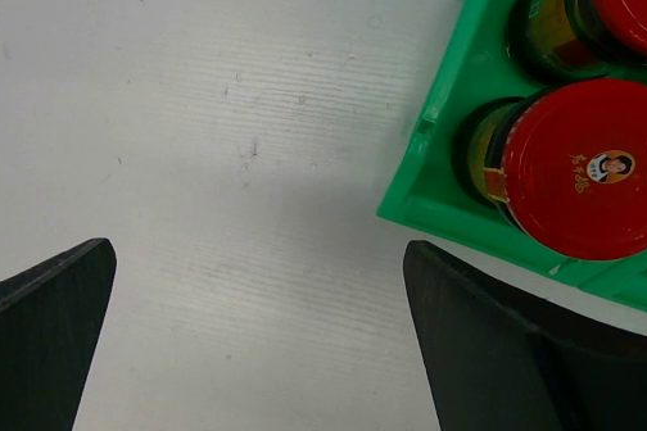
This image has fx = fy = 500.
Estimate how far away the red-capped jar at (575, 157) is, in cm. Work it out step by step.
Physical size ≈ 6.2 cm
Opposite edges: (575, 84), (575, 257)
Size in pixels = 257 - 84 = 173 px
Depth = focal length * physical size / size in pixels = 500 * 6.2 / 173 = 17.9 cm
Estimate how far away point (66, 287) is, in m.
0.116
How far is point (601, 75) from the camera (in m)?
0.242
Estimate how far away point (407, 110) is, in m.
0.316
